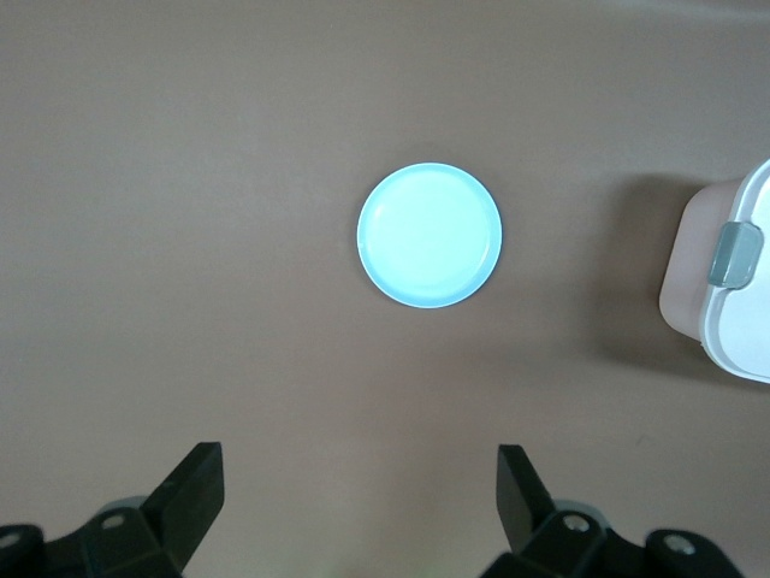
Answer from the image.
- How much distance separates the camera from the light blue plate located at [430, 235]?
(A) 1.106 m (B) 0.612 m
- (B)
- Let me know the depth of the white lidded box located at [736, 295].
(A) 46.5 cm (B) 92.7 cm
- (A)
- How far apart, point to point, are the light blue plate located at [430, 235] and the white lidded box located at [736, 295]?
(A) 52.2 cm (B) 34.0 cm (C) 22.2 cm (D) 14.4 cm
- (B)
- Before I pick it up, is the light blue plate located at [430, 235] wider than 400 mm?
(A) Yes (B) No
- (B)
